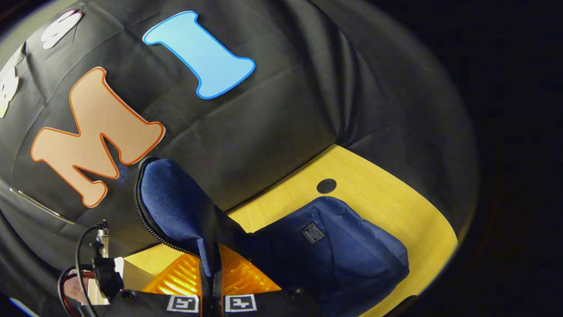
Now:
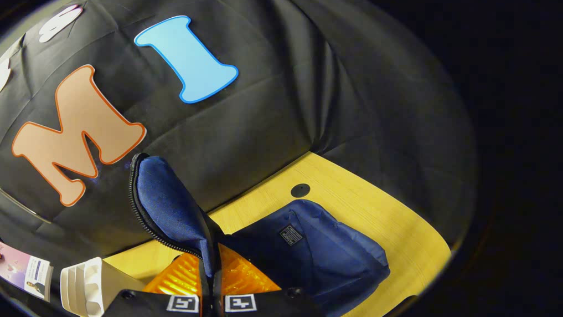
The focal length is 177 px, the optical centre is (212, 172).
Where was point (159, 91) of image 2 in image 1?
[175, 88]
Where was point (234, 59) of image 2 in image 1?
[249, 51]
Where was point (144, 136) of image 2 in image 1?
[163, 135]
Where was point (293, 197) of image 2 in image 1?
[319, 193]
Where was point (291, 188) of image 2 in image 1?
[317, 184]
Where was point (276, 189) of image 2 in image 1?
[302, 184]
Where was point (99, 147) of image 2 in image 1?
[119, 148]
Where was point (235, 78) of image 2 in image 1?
[253, 70]
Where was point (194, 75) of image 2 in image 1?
[209, 69]
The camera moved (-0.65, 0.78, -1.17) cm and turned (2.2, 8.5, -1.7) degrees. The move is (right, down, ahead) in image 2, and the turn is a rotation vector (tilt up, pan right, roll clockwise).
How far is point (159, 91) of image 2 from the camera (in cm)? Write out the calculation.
In image 1: (175, 88)
Lens distortion: too large to triangulate
Estimated depth ~ 33.9 cm
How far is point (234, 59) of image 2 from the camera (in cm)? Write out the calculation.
In image 1: (249, 51)
Lens distortion: too large to triangulate
Estimated depth ~ 33.9 cm
